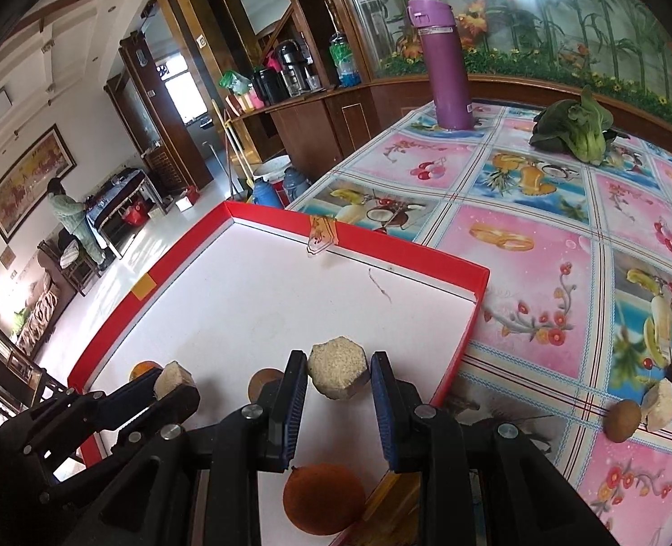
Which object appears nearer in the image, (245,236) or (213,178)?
(245,236)

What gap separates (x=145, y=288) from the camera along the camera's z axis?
0.223 meters

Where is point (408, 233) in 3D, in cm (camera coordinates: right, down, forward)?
(5.9, -3.2, 21.8)

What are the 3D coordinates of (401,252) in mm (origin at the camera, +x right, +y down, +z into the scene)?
(41, -13, 170)

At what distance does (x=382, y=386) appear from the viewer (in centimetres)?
9.2

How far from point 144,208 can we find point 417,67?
3.794 metres

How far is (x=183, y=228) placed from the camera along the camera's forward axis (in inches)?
96.21

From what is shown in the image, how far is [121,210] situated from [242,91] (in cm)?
291.8

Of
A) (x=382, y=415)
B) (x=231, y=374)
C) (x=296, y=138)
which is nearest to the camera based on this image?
(x=382, y=415)

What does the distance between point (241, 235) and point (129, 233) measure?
4138mm

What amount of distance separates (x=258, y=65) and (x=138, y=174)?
221.7 cm

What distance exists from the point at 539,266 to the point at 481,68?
3.839 feet

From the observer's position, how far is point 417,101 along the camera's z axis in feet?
3.474

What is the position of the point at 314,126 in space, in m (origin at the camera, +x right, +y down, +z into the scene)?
(-0.116, -0.775, 1.318)

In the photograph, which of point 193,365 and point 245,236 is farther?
point 245,236

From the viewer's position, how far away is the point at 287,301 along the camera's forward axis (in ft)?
0.621

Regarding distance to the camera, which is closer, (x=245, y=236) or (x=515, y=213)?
(x=515, y=213)

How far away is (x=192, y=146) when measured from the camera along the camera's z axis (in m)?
2.939

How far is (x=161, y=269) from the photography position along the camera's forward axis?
0.767 feet

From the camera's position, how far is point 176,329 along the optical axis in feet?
0.651

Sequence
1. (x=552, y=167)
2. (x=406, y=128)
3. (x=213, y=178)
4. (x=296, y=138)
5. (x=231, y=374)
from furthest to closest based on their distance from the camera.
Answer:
(x=213, y=178), (x=296, y=138), (x=406, y=128), (x=552, y=167), (x=231, y=374)

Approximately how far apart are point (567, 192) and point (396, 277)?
21.0cm

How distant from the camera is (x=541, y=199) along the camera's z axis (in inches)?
7.90
